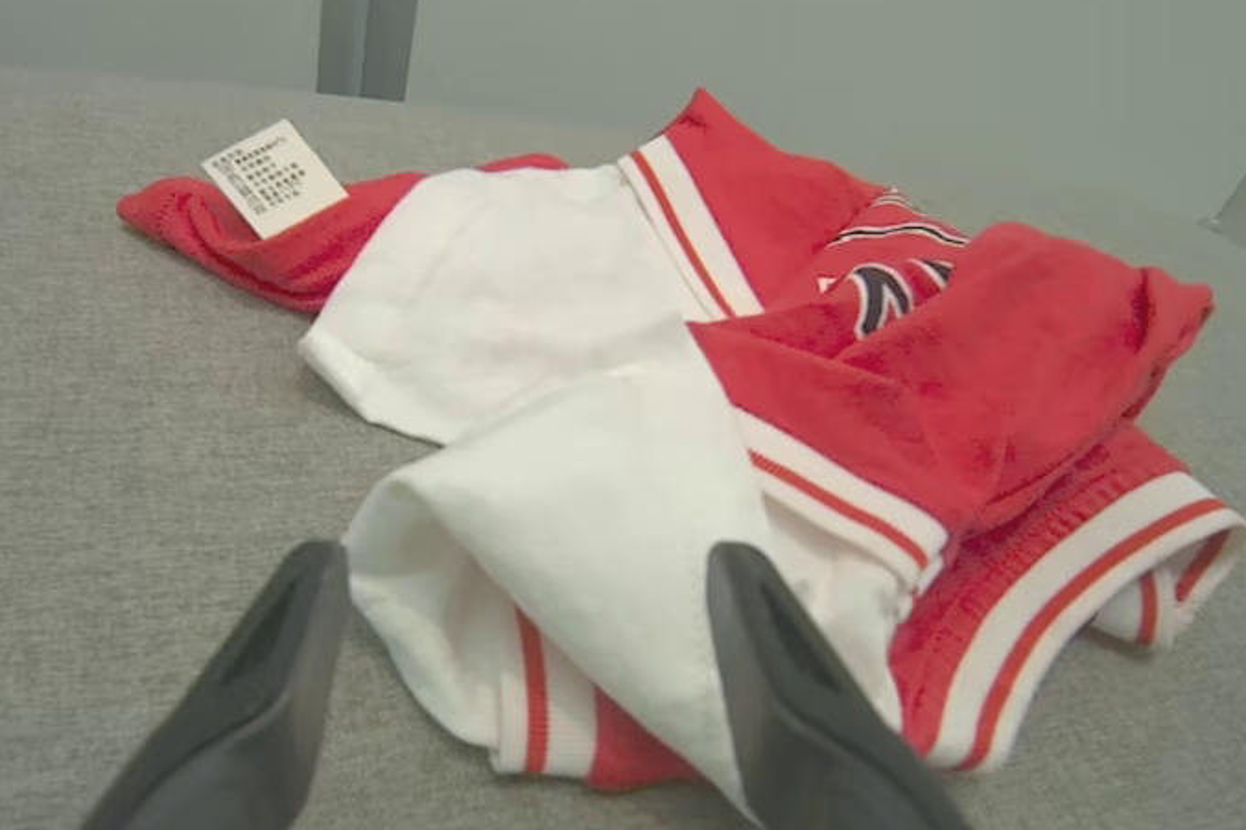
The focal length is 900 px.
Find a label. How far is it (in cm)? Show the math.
Position in the image: (273, 177)
Edges: (233, 201), (316, 156)
Apparent size = sqrt((316 - 233)**2 + (201 - 156)**2) = 94 px
Physical size ~ 2.4 cm
Distance from the camera = focal length * physical size / apparent size = 900 * 2.4 / 94 = 23.0 cm
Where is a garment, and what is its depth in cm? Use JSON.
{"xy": [716, 353], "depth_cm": 17.6}
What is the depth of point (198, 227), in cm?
23.2
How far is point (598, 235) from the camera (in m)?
0.25
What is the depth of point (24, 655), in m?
0.15
